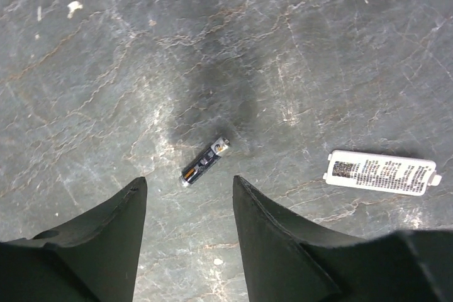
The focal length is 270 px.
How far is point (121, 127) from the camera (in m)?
0.182
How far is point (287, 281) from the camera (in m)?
0.064
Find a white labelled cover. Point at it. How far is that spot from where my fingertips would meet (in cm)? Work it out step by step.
Where the fingertips would meet: pixel (189, 183), depth ≈ 14.9 cm
White labelled cover: pixel (381, 173), depth ≈ 16.7 cm
Forward = object depth - fingertip depth = 16.7 - 14.9 = 1.8 cm
Right of the fingertips ≈ 11.9 cm
Down from the fingertips ≈ -0.4 cm
Straight-line distance = √(forward² + right² + down²) = √(1.8² + 11.9² + (-0.4)²) = 12.0 cm
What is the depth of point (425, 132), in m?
0.158
